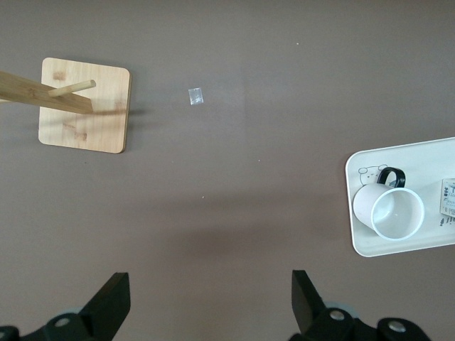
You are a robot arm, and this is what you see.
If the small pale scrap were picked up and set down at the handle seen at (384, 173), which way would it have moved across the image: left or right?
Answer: right
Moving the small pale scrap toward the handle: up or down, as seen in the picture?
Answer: down
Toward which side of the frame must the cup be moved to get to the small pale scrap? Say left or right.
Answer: left
